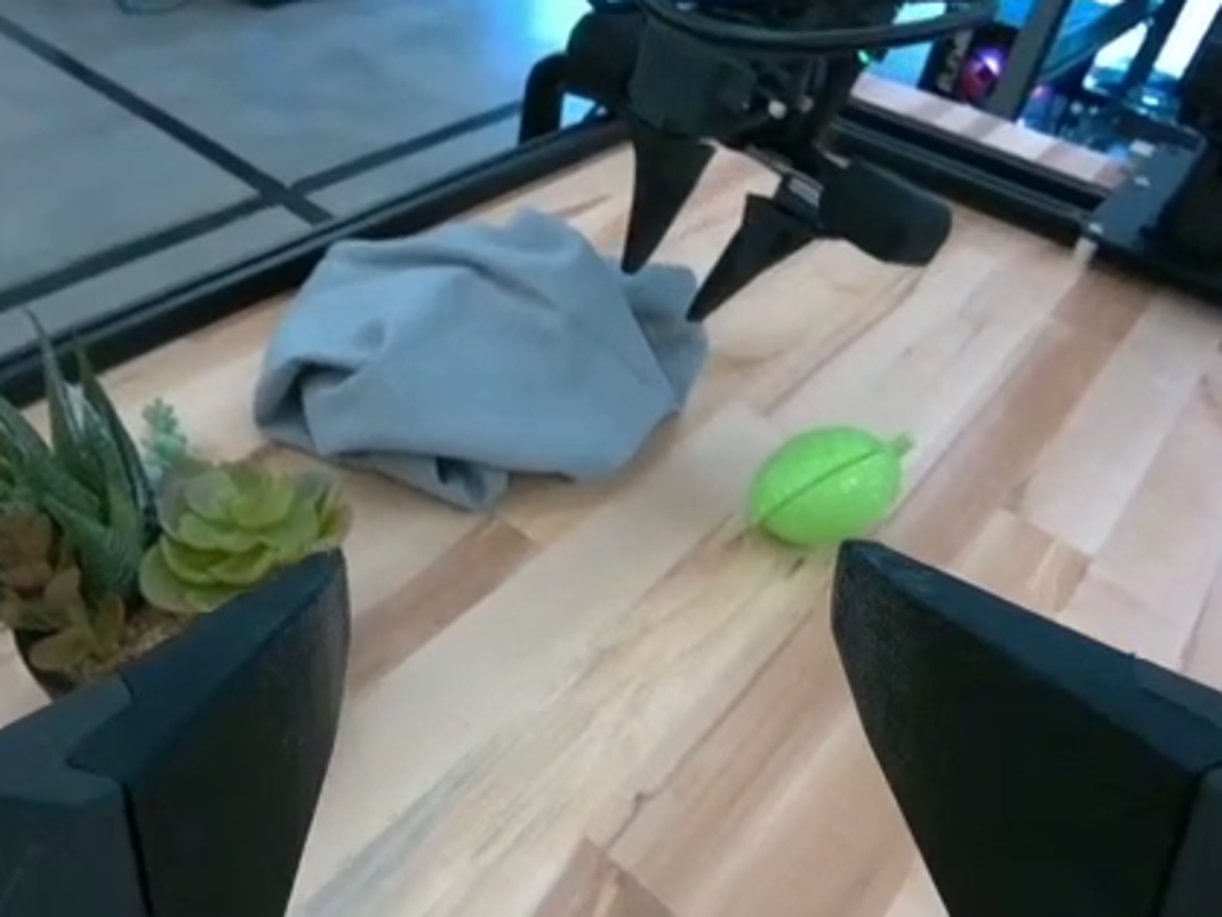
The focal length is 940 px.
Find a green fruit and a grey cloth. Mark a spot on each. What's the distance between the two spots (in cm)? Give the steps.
Green fruit: pixel (828, 483), depth ≈ 39.2 cm
Grey cloth: pixel (480, 361), depth ≈ 41.4 cm
Offset in the image plane ≈ 15.5 cm
Depth offset = 41.4 − 39.2 = 2.2 cm
Distance = √(offset in the image plane² + depth offset²) = √(15.5² + 2.2²) = 15.7 cm
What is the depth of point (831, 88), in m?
0.385
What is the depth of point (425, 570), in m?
0.390
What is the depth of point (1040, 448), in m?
0.480
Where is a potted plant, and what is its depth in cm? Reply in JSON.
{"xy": [100, 535], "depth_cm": 26.8}
